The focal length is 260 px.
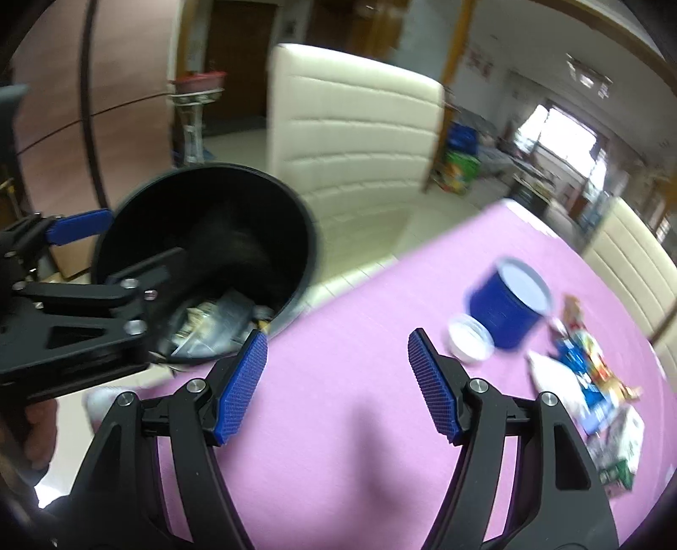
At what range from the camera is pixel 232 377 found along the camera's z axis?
80 millimetres

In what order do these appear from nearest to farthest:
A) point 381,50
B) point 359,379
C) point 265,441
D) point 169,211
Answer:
point 265,441, point 359,379, point 169,211, point 381,50

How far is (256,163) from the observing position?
2.138 meters

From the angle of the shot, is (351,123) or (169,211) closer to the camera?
(169,211)

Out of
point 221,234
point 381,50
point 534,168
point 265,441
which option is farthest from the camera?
point 534,168

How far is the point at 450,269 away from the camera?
0.866ft

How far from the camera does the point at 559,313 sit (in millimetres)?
250

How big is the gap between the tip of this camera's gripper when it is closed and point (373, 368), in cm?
5.4

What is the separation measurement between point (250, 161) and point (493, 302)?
241.0cm

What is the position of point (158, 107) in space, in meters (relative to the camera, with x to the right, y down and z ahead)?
(-0.779, -0.715, 0.762)

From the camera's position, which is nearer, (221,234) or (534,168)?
(221,234)

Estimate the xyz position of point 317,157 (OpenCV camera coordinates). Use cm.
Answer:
(-3.1, -17.9, 38.0)

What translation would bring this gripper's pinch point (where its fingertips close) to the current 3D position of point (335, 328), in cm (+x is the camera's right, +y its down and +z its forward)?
(-0.3, 0.5, 5.8)

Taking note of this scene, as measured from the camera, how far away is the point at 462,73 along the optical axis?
270.4cm

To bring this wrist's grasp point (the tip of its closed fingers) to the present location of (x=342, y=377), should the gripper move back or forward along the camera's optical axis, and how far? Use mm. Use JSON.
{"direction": "forward", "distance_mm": 32}

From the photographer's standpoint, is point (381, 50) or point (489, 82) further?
point (489, 82)

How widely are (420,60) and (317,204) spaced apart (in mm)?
2807

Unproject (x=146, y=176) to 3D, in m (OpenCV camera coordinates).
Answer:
(-0.908, -0.455, 0.932)

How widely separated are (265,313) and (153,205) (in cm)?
23.3

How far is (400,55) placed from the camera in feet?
6.202

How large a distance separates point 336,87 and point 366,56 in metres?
2.309

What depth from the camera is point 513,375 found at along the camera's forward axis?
0.177m

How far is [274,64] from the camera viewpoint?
27.1 cm

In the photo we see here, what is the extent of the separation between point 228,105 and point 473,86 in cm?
385.0

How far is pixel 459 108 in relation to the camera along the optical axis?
3.057m

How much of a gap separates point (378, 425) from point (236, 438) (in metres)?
0.086

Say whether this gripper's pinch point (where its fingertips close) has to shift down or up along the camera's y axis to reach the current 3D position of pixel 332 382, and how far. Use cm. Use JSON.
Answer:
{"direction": "down", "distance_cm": 3.4}
